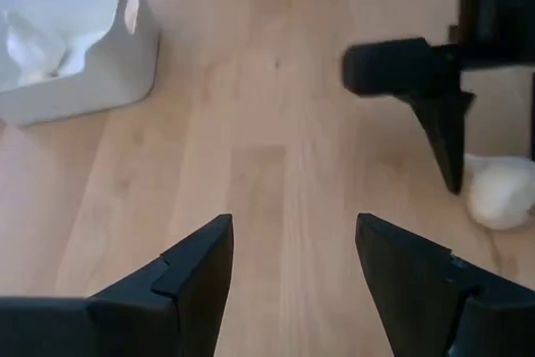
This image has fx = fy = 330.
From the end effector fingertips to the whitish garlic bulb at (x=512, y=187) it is 170 mm.
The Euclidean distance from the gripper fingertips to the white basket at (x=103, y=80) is 277 mm.
